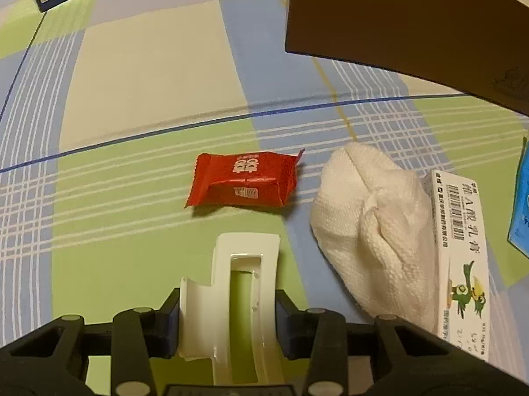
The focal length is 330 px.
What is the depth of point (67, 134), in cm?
22.6
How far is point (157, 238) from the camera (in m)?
0.191
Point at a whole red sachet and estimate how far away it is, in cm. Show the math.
Location: (249, 179)
Opposite edges: (193, 178), (296, 178)
Span in the image = 296 − 193 = 103 px
Physical span ≈ 6.0 cm
Depth = focal length × physical span / span in the image = 330 × 6.0 / 103 = 19.2 cm
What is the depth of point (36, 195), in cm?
20.5
